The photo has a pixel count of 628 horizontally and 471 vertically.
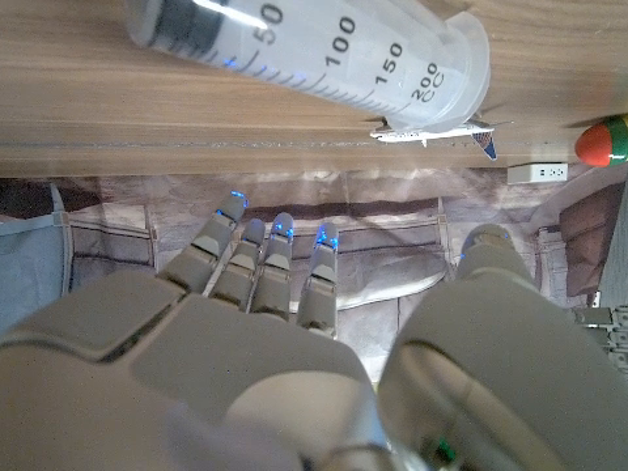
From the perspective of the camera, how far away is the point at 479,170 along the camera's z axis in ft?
2.856

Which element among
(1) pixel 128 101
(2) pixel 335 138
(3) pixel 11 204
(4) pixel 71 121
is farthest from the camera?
(3) pixel 11 204

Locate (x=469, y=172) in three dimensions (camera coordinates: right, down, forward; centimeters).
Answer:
(43.6, -16.5, 86.2)

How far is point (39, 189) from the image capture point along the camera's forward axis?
1.796 ft

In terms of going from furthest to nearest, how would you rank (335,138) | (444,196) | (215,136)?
1. (444,196)
2. (335,138)
3. (215,136)

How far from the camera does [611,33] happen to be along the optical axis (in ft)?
0.661

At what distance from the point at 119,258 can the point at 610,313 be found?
776mm

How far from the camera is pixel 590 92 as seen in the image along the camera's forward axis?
307 millimetres

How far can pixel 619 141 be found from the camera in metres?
0.398

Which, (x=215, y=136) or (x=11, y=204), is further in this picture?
(x=11, y=204)

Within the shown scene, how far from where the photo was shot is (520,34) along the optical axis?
19.3 cm

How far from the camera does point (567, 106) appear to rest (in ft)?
1.148

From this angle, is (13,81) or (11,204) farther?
(11,204)

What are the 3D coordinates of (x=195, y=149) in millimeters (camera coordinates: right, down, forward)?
(-172, -114, 416)

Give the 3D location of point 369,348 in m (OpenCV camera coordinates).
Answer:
(0.136, 0.261, 0.729)

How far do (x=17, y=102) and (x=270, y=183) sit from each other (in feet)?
1.515

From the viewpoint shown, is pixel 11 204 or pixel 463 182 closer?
pixel 11 204

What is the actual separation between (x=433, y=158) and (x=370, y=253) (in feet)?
0.775

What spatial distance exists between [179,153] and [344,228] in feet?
1.298

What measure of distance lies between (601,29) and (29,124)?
46.0cm

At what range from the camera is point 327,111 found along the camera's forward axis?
302mm

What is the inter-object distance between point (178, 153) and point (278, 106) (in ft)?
0.759

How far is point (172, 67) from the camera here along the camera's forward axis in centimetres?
19.4
